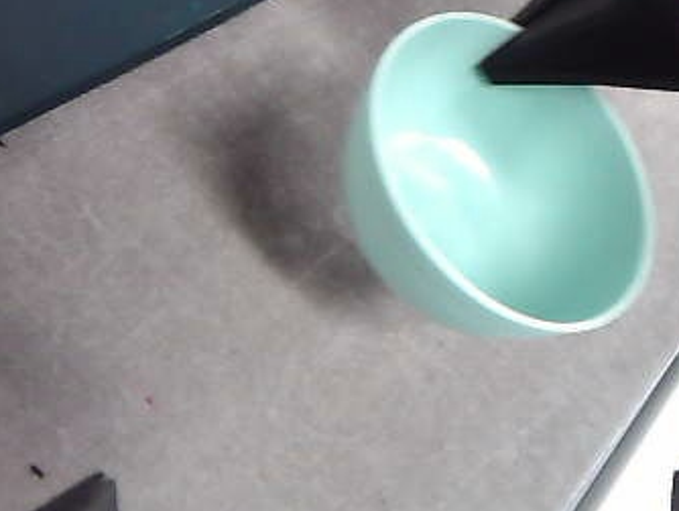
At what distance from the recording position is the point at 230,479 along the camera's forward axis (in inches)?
13.00

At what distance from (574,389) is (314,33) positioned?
20.2cm

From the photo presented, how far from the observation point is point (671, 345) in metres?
0.441

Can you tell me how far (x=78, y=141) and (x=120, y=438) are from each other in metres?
0.117

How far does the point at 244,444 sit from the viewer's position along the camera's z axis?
338 mm

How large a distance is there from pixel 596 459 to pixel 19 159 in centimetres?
26.5

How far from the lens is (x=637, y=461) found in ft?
1.325

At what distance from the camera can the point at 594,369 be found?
0.415m

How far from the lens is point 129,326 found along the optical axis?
340 millimetres

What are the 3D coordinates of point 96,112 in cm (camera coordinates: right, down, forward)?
(-9.5, -5.6, 37.1)

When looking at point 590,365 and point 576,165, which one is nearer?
point 576,165

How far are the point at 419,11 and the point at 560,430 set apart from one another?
22.0 centimetres

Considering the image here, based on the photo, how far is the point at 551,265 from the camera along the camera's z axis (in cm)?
35.7

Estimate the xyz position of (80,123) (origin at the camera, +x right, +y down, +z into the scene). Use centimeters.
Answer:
(-10.0, -5.1, 36.6)

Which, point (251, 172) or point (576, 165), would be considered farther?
point (251, 172)

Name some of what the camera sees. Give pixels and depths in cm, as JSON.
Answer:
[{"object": "bowl", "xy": [505, 200], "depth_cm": 37.9}]

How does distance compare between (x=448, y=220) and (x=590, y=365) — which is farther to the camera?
(x=590, y=365)

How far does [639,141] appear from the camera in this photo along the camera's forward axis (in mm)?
495
